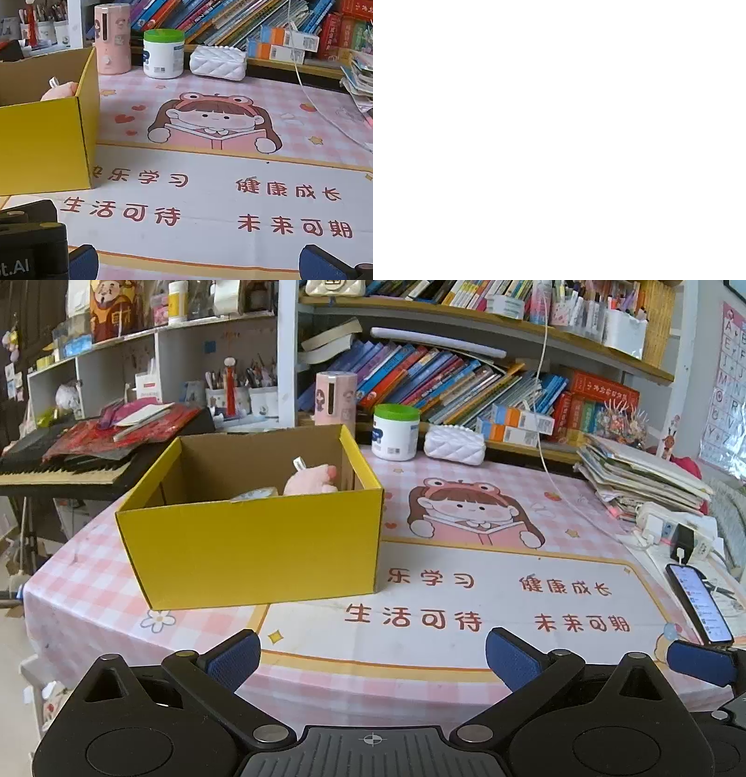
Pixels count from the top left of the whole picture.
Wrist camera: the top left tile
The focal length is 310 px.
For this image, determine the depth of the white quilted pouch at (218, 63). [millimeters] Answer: 655 mm
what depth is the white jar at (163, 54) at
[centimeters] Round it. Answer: 63 cm
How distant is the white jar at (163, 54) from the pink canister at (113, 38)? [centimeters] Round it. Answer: 12 cm
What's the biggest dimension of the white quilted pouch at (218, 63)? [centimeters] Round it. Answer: 13 cm
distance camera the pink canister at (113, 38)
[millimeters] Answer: 634 mm
